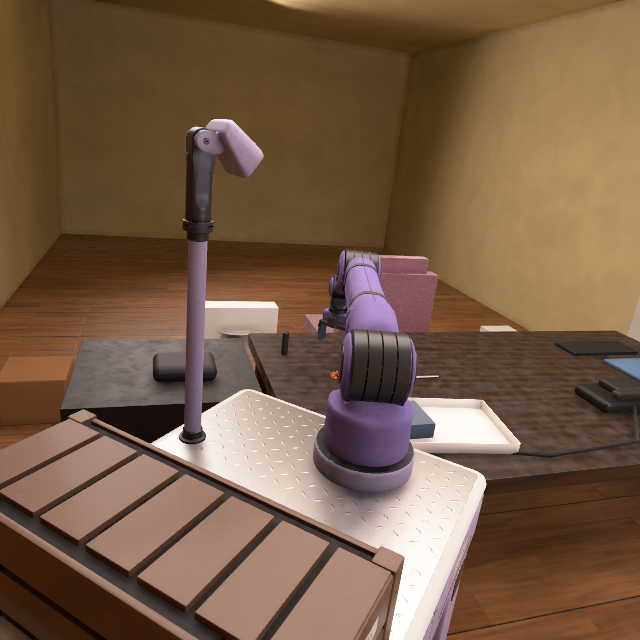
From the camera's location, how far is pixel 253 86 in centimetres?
685.3

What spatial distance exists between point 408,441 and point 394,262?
1.832 m

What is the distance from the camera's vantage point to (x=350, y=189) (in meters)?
7.694

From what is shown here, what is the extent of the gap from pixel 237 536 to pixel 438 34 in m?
6.460

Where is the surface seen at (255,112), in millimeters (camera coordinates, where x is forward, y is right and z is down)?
(6968, -851, -2737)

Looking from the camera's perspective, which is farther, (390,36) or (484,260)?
(390,36)

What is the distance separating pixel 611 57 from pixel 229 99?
14.631 ft

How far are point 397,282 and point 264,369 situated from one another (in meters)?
1.121

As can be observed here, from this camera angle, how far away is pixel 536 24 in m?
4.891

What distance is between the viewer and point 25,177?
193.49 inches

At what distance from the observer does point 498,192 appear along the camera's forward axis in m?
5.432

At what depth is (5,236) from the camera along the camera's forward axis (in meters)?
4.254

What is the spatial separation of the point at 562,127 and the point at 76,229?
574.5 centimetres

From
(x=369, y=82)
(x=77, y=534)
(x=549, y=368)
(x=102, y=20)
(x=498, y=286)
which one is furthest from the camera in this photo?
(x=369, y=82)

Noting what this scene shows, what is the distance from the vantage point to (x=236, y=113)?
6907 mm

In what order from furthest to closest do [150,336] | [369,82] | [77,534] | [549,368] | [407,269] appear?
[369,82], [150,336], [407,269], [549,368], [77,534]

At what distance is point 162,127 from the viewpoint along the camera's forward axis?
6718 mm

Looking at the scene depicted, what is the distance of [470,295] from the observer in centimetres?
591.4

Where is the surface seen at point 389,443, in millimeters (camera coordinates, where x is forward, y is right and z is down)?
(910, 120, 213)

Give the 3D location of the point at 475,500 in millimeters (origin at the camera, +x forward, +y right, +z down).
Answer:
(936, 275, 320)

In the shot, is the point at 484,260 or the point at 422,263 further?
the point at 484,260

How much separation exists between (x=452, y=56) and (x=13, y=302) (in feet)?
17.765

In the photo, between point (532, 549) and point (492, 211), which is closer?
point (532, 549)
